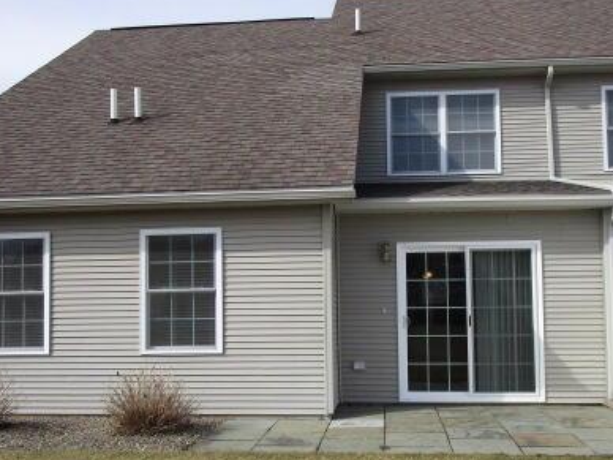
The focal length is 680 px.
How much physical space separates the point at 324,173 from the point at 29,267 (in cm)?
433

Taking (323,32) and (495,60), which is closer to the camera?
(495,60)

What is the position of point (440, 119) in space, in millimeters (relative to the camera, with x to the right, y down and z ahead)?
(2148, -1770, 10991)

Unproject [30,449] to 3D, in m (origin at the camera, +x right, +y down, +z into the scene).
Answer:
(-2.92, 2.33, 7.12)

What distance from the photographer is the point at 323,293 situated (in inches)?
346

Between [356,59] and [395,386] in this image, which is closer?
[395,386]

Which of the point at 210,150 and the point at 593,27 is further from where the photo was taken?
the point at 593,27

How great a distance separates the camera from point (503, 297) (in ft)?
31.6

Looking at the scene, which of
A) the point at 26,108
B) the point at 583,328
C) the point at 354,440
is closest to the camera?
the point at 354,440

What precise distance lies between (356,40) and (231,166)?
4.71 metres

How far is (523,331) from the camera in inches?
377

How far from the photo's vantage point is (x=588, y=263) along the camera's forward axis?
956 cm

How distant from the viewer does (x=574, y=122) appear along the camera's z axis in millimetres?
10801

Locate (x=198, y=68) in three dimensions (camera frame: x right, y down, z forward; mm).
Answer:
(-1969, -2927, 12585)

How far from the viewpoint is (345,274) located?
9.90 m

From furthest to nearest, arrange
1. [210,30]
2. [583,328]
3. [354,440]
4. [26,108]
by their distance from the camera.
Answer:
[210,30], [26,108], [583,328], [354,440]

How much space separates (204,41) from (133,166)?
5429mm

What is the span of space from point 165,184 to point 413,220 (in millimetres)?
3543

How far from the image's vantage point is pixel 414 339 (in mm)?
9696

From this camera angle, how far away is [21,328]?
9.38 metres

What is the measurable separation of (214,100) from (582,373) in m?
7.04

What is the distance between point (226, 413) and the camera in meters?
8.80

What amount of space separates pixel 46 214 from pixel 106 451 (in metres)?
3.83
